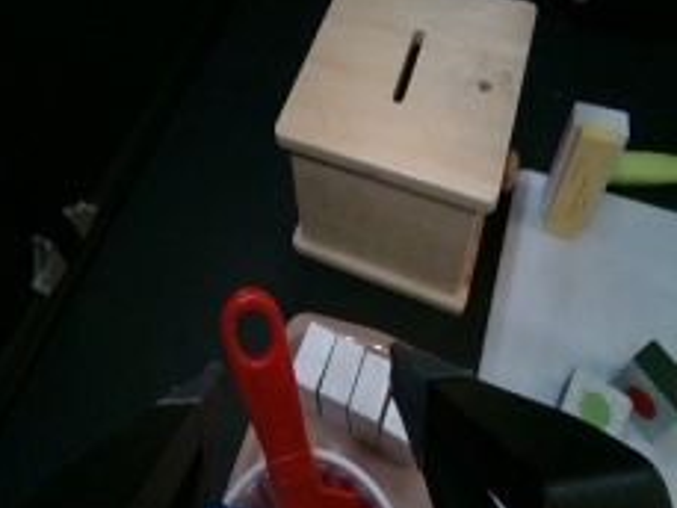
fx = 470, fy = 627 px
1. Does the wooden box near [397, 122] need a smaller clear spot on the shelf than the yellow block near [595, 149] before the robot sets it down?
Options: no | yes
no
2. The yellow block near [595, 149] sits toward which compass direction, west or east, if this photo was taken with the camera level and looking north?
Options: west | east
east
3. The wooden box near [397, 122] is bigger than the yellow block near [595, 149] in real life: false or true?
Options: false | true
true
